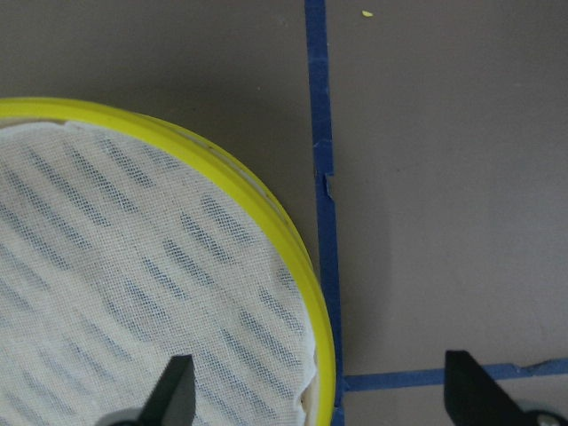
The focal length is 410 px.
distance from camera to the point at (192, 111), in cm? ~20.4 cm
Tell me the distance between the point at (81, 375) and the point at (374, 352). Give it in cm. ~15.2 cm
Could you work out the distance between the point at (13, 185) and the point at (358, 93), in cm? ~16.5 cm
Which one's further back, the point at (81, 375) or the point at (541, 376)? The point at (541, 376)
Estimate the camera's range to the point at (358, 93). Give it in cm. ~20.5 cm
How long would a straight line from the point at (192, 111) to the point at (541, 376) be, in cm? ~24.4 cm
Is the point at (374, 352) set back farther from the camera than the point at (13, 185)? Yes
